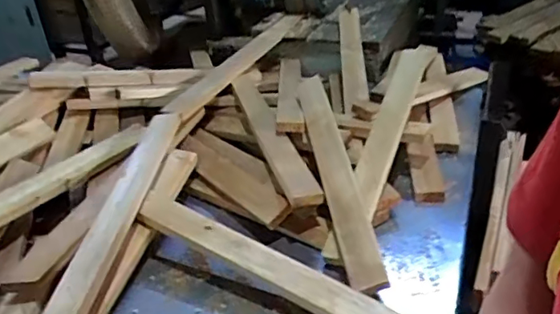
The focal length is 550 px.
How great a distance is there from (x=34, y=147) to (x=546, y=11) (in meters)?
1.427

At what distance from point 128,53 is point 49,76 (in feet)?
3.297

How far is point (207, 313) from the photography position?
772 millimetres

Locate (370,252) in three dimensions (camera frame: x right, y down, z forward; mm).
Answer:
(128, 135, 773)

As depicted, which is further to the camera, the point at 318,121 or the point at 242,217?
the point at 318,121

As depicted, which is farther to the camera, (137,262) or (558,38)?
(558,38)

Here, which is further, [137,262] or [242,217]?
[242,217]

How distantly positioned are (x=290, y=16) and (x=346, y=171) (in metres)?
0.825

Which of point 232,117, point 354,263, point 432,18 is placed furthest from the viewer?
point 432,18

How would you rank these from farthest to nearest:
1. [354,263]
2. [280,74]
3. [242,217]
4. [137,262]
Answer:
[280,74] > [242,217] > [137,262] > [354,263]

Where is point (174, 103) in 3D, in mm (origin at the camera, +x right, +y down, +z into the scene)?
(-228, -115, 1182)

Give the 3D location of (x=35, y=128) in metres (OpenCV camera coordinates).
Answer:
(-0.516, -0.060, 1.156)

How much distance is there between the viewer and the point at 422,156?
105.3cm

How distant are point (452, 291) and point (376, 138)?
1.054ft

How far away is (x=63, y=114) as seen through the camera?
4.035ft

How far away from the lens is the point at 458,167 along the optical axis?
40.54 inches

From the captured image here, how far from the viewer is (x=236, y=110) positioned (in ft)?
4.044

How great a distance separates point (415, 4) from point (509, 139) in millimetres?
669

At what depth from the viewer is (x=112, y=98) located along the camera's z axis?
1.262 meters

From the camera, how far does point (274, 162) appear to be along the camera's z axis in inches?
37.86

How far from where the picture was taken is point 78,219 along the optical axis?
900mm

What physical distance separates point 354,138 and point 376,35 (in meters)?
0.560

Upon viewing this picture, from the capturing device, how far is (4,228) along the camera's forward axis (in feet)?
2.869
